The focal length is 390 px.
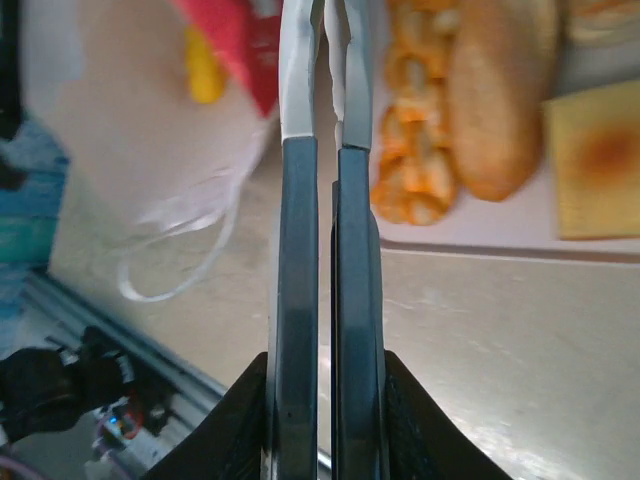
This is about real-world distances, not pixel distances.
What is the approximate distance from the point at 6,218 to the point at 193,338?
430mm

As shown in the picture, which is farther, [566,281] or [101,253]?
[101,253]

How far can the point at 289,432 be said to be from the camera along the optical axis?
7.2 cm

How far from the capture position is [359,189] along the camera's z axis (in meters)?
0.088

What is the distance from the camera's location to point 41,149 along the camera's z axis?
648 mm

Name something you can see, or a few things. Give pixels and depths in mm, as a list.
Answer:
- tray (480, 227): 306 mm

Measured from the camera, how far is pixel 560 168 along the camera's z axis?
24.0cm

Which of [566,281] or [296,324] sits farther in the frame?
[566,281]

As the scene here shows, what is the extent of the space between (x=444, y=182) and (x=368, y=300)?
246mm

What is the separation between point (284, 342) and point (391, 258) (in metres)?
0.278

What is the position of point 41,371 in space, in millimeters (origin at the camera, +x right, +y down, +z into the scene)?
(-303, 146, 422)

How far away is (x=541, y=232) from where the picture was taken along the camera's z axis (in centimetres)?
28.5

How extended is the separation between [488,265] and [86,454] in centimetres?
60.7

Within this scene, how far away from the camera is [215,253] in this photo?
45.4cm

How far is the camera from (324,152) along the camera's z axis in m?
0.373

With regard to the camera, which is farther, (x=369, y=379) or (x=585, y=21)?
(x=585, y=21)

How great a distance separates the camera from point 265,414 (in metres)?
0.077

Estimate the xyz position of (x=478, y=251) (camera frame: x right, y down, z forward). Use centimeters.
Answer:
(12.4, 1.1, 30.6)
